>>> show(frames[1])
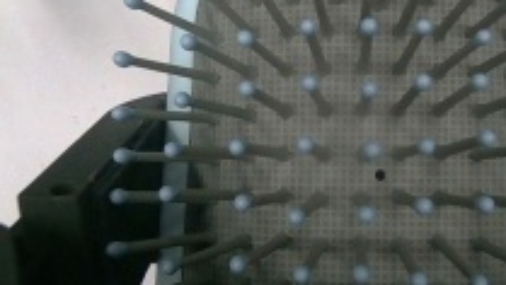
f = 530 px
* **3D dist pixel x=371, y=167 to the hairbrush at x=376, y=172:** 0.1cm.
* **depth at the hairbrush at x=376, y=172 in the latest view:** 7.3cm.
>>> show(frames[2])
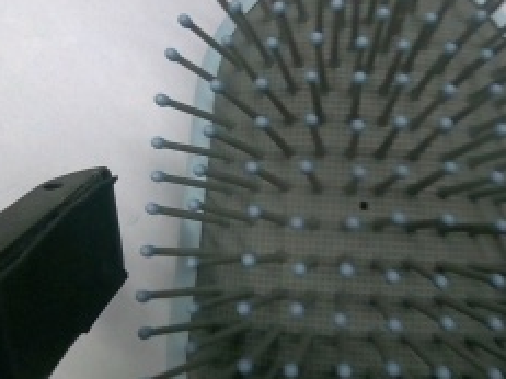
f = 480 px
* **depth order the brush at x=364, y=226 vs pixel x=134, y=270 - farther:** Pixel x=134, y=270.
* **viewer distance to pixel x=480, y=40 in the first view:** 7.0cm.
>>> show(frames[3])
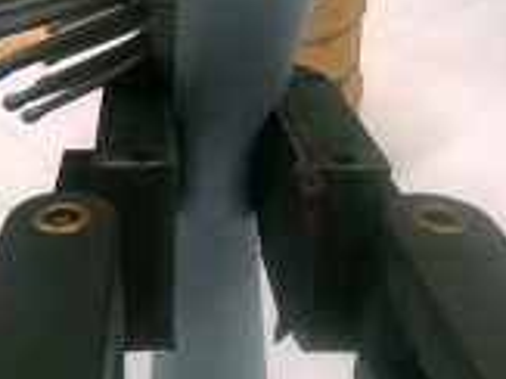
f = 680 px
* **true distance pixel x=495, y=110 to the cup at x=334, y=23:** 11.1cm.
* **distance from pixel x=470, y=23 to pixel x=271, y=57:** 37.0cm.
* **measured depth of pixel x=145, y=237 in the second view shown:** 11.3cm.
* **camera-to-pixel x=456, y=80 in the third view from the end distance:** 7.3cm.
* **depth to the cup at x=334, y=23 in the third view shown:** 26.9cm.
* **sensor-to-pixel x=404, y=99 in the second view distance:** 8.4cm.
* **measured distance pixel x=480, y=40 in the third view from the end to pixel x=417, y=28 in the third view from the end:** 1.0cm.
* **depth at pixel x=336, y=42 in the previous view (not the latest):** 8.5cm.
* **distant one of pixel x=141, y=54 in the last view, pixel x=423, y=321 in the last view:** Pixel x=141, y=54 in the last view.
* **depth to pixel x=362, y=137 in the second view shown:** 8.5cm.
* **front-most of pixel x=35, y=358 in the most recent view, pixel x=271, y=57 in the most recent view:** Pixel x=35, y=358 in the most recent view.
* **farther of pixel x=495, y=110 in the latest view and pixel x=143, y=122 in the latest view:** Pixel x=495, y=110 in the latest view.
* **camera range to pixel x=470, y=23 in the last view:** 42.6cm.
